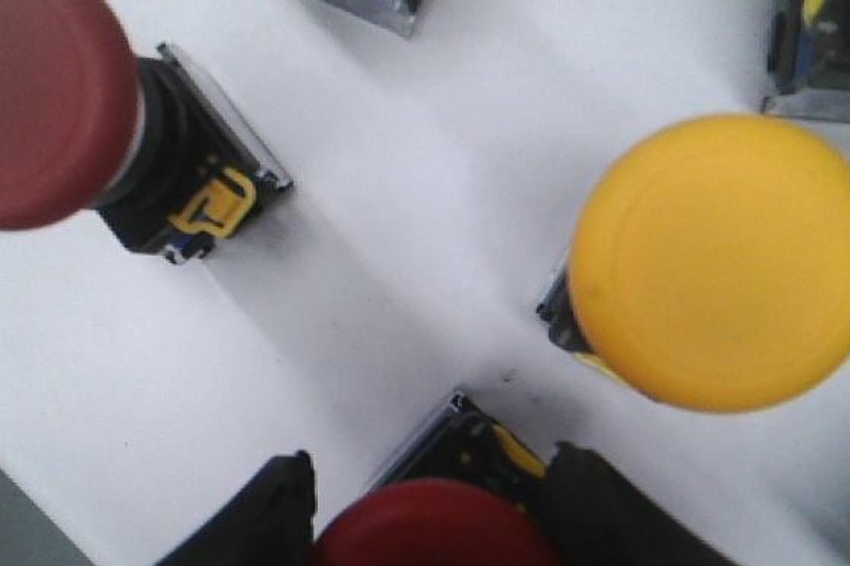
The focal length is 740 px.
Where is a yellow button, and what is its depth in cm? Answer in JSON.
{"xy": [727, 267], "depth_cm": 9.4}
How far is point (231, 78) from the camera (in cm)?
17.5
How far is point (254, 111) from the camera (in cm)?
17.5
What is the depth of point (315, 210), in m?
0.175
